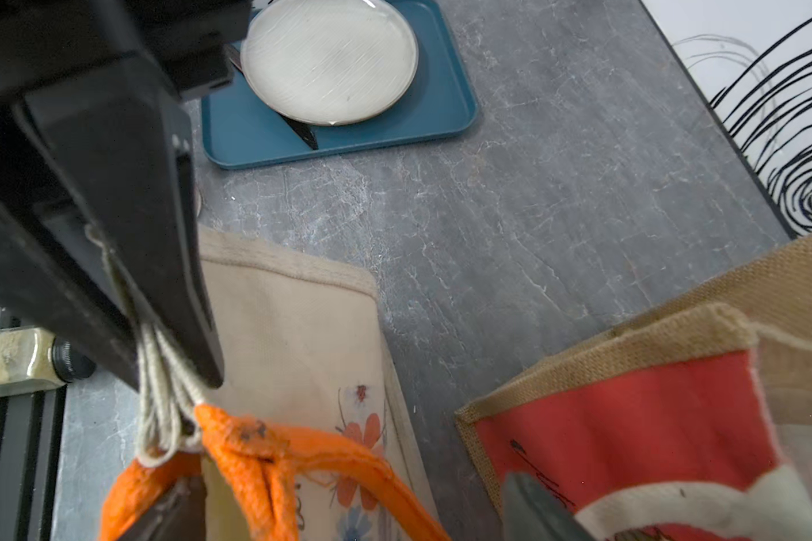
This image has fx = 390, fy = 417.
To reach the blue tray @ <248, 136>, how far do I go left or right, up or down, forward or back?
Should be 12.2cm to the left, 2.2cm up and 38.3cm forward.
To reach the orange strap @ <259, 453>, how far do I go left or right, up or down, forward or back?
Should be 2.2cm to the left, 1.6cm up and 0.3cm back.
